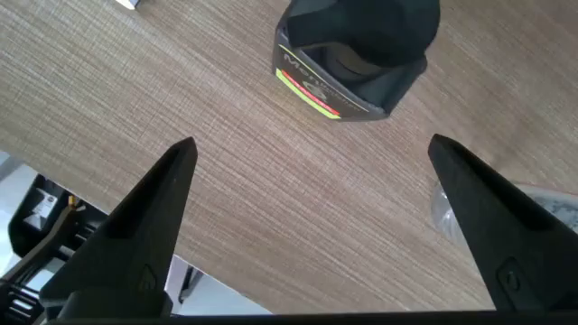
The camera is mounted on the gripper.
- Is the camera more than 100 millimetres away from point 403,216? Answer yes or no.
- Yes
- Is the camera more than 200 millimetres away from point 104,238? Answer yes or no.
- No
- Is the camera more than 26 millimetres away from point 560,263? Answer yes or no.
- Yes
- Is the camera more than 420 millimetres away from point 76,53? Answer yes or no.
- No
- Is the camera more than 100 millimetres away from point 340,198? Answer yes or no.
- Yes
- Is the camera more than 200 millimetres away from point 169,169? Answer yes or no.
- No
